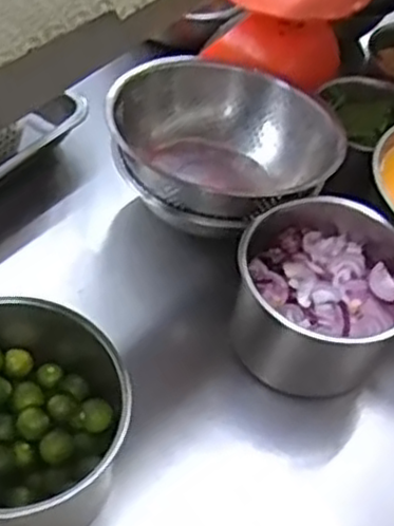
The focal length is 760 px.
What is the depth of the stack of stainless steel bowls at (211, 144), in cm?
76.9
